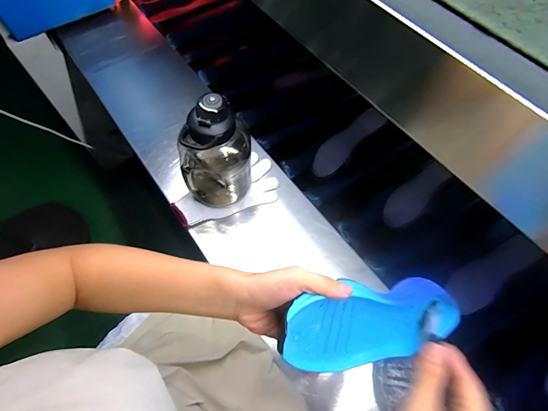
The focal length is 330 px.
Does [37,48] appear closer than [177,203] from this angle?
No

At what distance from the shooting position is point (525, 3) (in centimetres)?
31.1

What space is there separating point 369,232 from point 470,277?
0.19 m

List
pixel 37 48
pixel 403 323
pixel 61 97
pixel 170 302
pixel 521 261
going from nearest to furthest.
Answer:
pixel 170 302 → pixel 403 323 → pixel 521 261 → pixel 37 48 → pixel 61 97

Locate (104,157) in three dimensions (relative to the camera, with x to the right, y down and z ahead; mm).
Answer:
(-632, -180, 1185)

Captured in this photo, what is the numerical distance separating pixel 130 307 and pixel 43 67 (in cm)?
86.8

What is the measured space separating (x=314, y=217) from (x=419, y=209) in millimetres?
216

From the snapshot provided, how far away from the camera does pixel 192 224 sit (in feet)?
2.02

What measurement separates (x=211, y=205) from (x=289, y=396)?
0.35 m

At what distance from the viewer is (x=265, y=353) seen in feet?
1.69

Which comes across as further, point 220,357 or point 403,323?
point 220,357

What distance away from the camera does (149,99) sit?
0.77m

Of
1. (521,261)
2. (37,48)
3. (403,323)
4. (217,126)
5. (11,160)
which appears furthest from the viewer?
(11,160)

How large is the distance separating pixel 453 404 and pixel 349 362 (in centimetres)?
9.5

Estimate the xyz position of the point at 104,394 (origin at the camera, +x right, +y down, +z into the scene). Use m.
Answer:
(-0.119, 0.133, 0.223)

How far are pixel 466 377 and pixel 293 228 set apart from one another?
392mm

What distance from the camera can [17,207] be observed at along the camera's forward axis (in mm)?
1341

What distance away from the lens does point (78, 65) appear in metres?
0.77

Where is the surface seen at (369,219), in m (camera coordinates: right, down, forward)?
(0.201, 0.030, 0.699)

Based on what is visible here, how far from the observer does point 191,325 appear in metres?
0.53

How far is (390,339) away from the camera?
0.36 metres

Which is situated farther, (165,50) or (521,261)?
(165,50)

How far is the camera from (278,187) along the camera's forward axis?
2.200ft
